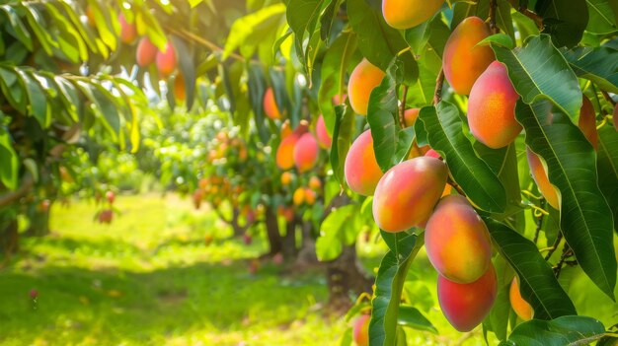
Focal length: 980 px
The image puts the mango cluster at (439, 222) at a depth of 1.25 metres.
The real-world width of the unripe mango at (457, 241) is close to 0.08 metres.
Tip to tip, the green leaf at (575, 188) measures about 0.25 metres.
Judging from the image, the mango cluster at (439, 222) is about 0.28 metres long.
